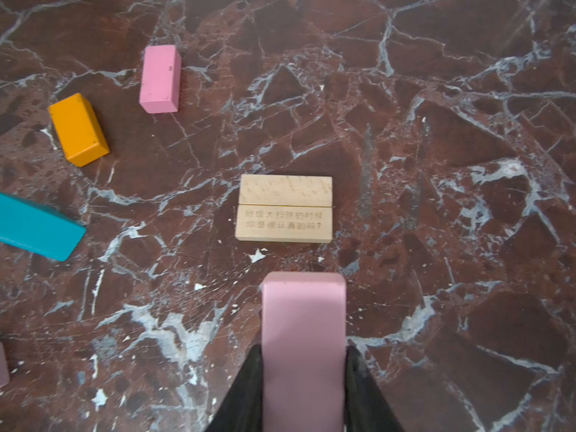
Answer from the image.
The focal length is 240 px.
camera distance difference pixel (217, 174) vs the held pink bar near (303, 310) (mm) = 136
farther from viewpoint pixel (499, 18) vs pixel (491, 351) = pixel (499, 18)
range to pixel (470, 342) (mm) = 176
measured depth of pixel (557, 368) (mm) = 168
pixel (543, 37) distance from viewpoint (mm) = 247
